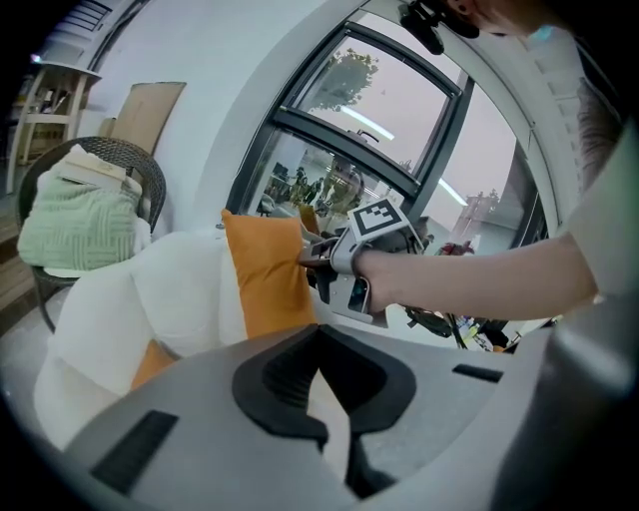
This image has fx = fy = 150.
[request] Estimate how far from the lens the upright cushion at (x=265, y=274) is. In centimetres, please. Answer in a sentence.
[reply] The estimated depth of the upright cushion at (x=265, y=274) from the camera is 24.9 cm.
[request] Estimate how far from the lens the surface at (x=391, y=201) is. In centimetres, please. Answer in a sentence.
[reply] The estimated depth of the surface at (x=391, y=201) from the camera is 18.2 cm.
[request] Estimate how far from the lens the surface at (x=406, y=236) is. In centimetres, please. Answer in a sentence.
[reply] The estimated depth of the surface at (x=406, y=236) from the camera is 16.7 cm.
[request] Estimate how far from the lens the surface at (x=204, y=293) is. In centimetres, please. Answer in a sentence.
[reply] The estimated depth of the surface at (x=204, y=293) from the camera is 33.0 cm.
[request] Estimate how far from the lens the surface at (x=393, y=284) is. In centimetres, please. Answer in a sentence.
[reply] The estimated depth of the surface at (x=393, y=284) from the camera is 15.2 cm.
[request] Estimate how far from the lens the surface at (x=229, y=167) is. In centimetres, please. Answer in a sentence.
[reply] The estimated depth of the surface at (x=229, y=167) from the camera is 57.2 cm.
